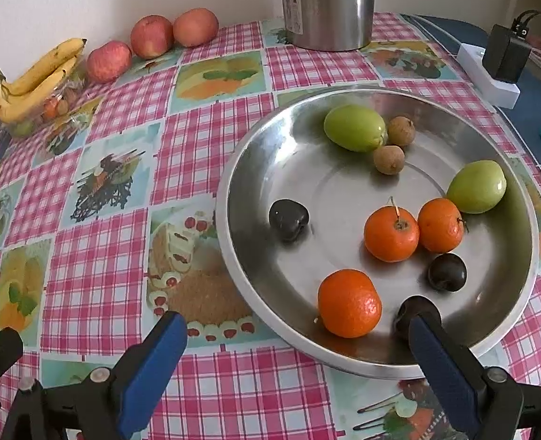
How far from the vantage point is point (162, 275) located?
20.0 cm

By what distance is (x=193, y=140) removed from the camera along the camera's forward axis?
266 millimetres

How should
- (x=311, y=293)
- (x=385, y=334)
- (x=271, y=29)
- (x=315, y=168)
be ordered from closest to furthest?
(x=385, y=334), (x=311, y=293), (x=315, y=168), (x=271, y=29)

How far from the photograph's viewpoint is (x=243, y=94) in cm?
29.2

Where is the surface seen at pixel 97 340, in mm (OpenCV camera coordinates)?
(-134, 89, 178)

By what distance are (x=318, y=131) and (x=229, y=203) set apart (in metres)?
0.11

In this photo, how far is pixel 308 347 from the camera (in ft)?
0.43

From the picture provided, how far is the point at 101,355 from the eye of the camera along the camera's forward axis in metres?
0.17

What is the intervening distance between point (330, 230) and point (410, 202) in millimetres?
68

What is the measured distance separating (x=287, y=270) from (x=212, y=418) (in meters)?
0.11

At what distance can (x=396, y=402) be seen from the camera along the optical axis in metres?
0.13

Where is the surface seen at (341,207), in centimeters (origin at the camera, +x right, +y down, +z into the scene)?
(5.2, -1.0, 20.7)

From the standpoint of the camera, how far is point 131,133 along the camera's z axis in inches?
11.58

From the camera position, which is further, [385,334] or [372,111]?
[372,111]

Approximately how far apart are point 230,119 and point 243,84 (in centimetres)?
5.9

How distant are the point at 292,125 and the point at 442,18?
0.48 m

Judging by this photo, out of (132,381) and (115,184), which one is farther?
(115,184)

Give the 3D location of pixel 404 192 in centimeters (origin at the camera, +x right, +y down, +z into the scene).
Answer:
(10.3, -2.2, 20.6)

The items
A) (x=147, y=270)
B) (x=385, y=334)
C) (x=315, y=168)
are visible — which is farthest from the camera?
(x=315, y=168)

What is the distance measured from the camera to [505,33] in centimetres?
18.6

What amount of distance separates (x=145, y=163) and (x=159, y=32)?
0.27 metres

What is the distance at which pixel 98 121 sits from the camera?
0.32m

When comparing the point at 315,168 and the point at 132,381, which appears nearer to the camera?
the point at 132,381
